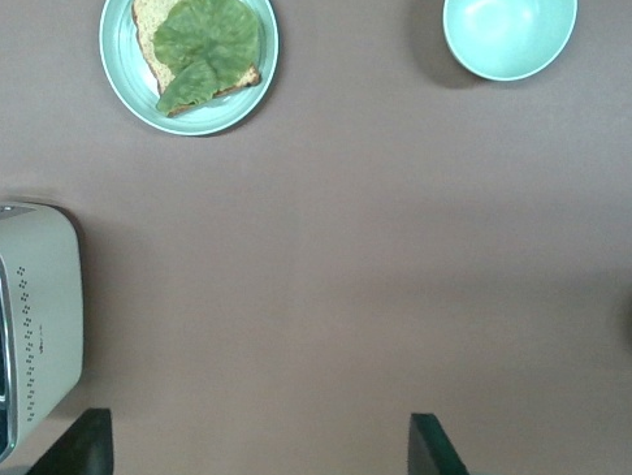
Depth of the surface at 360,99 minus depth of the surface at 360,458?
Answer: -89 millimetres
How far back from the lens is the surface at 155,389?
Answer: 660 millimetres
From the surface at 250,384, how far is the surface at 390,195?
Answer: 305 millimetres
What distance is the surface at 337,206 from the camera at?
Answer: 616 millimetres
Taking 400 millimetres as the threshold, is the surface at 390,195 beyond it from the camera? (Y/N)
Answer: Y
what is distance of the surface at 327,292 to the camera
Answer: 637 millimetres
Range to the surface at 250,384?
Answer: 660 millimetres
